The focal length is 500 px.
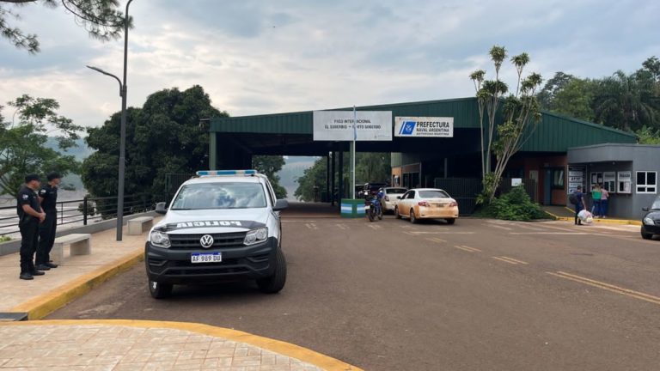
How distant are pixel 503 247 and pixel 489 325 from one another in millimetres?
7983

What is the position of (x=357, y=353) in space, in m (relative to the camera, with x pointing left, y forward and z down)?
(-0.27, 4.92, 1.67)

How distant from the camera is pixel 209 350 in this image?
187 inches

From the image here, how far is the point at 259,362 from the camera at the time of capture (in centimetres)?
442

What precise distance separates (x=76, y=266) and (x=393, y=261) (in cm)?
635

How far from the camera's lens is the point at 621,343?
5199mm

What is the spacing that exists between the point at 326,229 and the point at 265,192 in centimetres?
1045

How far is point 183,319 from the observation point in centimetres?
619

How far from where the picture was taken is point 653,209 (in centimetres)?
1659

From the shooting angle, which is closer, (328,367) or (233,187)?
(328,367)

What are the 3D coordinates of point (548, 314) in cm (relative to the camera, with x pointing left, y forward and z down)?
(-281, 636, 166)

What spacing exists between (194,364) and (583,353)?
375 centimetres

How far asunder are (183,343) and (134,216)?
16.9m

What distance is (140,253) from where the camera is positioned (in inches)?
444

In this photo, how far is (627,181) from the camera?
84.4ft

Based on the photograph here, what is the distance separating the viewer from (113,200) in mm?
33406

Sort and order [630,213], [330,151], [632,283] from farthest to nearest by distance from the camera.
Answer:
[330,151], [630,213], [632,283]

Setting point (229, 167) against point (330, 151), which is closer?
point (229, 167)

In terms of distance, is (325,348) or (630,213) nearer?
(325,348)

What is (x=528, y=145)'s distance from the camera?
1151 inches

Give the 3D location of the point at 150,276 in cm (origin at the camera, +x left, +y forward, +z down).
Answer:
(249, 688, 126)

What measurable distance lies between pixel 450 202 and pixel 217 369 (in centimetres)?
1758

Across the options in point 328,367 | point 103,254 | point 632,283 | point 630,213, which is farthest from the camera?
point 630,213
